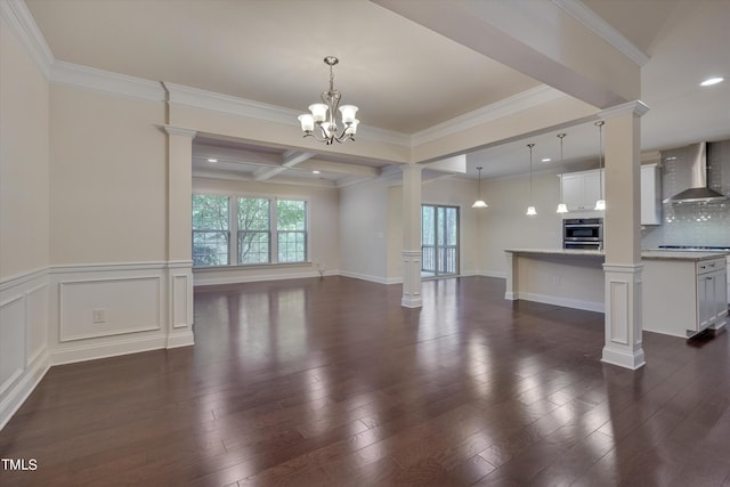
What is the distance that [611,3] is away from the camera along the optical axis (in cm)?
231

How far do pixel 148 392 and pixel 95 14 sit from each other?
2.72 m

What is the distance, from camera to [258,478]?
165 cm

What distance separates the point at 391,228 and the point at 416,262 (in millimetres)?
2838

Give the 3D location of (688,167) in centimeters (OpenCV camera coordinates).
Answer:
(570, -135, 610)

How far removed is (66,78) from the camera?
122 inches

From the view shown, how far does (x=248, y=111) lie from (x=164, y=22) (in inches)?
57.8

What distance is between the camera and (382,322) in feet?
15.1

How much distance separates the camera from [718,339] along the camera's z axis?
3.79m

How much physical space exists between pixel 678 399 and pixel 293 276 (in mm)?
7888

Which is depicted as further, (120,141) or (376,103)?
(376,103)

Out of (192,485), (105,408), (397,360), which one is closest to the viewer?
(192,485)

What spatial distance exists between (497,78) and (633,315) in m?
2.46

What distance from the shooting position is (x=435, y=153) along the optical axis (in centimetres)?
501

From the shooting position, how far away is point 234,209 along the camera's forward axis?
8.40m

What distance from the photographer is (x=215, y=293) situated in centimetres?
686

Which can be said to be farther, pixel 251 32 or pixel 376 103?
pixel 376 103

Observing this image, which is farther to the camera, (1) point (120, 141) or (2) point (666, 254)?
(2) point (666, 254)

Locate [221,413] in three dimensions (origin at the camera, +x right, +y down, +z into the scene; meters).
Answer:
(-0.93, 1.11, 2.26)

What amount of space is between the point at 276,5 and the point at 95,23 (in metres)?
1.39

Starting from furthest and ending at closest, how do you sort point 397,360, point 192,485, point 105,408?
1. point 397,360
2. point 105,408
3. point 192,485

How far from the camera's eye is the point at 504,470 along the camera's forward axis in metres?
1.71

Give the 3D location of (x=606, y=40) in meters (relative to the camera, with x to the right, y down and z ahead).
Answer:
(1.83, -1.54, 2.62)
